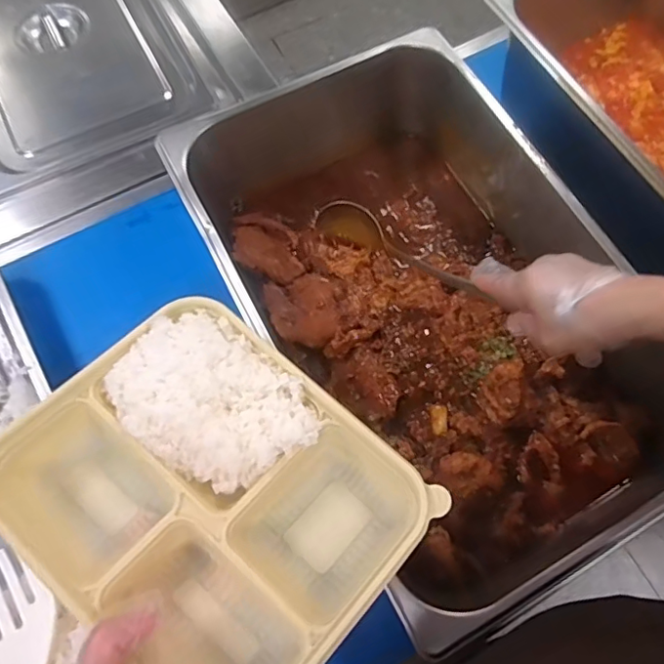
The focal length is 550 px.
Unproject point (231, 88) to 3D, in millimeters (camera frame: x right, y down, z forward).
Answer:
(-131, -329, 790)

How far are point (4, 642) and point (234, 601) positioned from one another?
0.270 metres

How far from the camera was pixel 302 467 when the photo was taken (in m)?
0.381

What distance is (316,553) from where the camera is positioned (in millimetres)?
359

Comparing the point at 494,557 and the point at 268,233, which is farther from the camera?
the point at 268,233

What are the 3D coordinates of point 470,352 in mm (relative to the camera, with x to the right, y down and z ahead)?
(132, 20, 512)

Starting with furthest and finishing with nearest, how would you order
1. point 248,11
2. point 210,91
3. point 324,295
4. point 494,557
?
point 248,11 > point 210,91 > point 324,295 > point 494,557

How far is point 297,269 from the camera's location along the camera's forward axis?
0.595 m

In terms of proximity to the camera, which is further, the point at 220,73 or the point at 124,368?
the point at 220,73

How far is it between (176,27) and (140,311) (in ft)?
1.465

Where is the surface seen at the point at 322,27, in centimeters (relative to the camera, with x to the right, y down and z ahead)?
(-1.8, -97.6, 185.1)

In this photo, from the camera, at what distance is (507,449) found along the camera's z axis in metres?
0.511

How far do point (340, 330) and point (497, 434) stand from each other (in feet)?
0.596

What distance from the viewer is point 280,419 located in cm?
35.3

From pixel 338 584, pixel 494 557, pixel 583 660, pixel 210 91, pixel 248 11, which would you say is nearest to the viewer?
pixel 583 660

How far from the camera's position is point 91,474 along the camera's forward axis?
14.71 inches

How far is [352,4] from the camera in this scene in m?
1.890

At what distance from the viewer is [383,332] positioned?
0.546m

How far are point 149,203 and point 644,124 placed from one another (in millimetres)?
616

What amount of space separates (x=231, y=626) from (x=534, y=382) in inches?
13.56

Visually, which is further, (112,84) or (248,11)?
(248,11)

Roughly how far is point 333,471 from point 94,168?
22.51 inches

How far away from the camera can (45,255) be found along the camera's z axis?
25.72 inches
